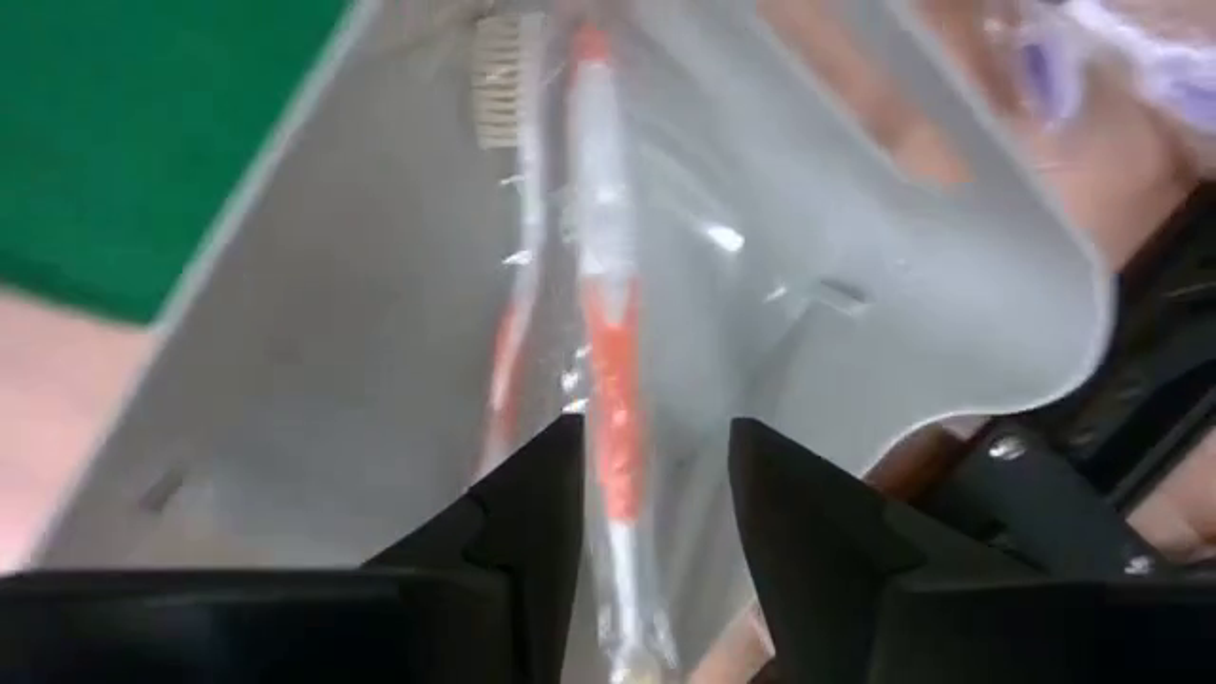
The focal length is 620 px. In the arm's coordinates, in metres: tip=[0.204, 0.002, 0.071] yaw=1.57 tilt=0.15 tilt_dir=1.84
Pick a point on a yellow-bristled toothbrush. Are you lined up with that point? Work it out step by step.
Yellow-bristled toothbrush: at (508, 38)
Where the gripper would land: (622, 358)
Offset right in the picture ≈ -0.025 m
Offset up in the picture ≈ 0.076 m
Picture right, in the arm's axes = (cos(yaw), sin(yaw)) = (cos(1.57), sin(1.57)) = (0.001, 1.000)
Picture up, in the arm's axes = (-sin(yaw), cos(yaw)) = (-1.000, 0.001)
Move = offset right * picture right + offset up * picture up = -0.025 * (0.001, 1.000) + 0.076 * (-1.000, 0.001) = (-0.076, -0.025) m
New position = tip + move = (0.204, 0.002) + (-0.076, -0.025) = (0.128, -0.023) m
Length of the move = sqrt((-0.076)^2 + (-0.025)^2) = 0.080 m
Lined up (within 0.02 m)? 0.080 >= 0.02, so no
